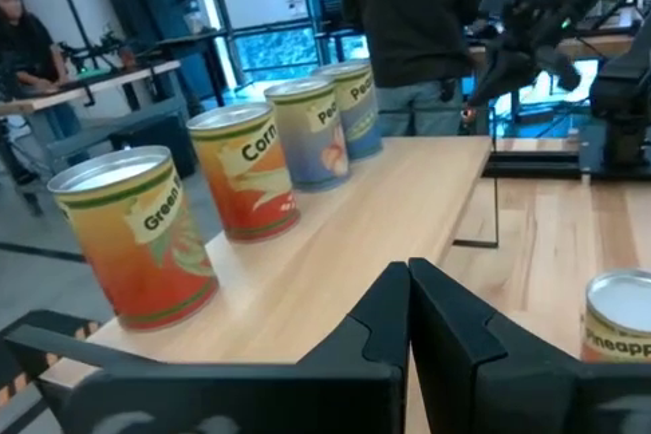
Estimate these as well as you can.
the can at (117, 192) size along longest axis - 4.4 in
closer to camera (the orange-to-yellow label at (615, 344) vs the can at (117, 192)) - the can
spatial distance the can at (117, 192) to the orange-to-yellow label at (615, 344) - 12.8 in
